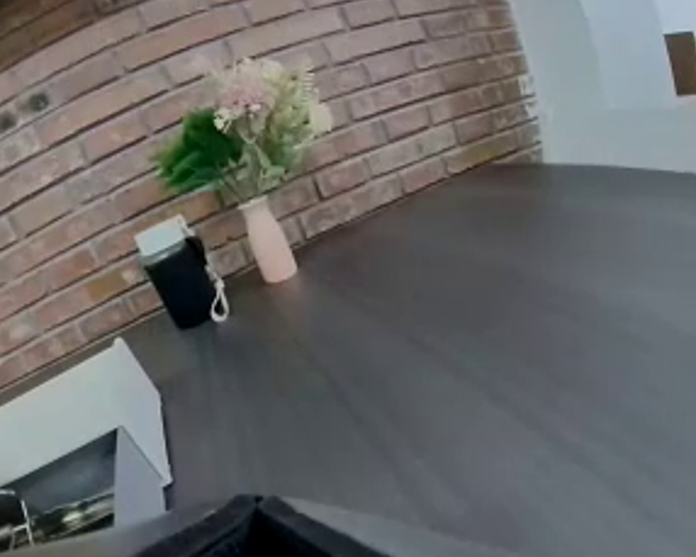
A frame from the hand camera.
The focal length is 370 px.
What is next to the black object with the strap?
A pink vase of flowers is next to it.
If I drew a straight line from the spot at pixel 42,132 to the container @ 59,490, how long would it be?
About 59.1 centimetres apart.
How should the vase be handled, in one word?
Gently
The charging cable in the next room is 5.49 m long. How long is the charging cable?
The charging cable is 5.49 m long.
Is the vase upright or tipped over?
Upright
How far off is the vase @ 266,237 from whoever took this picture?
I'd say 53.8 centimetres.
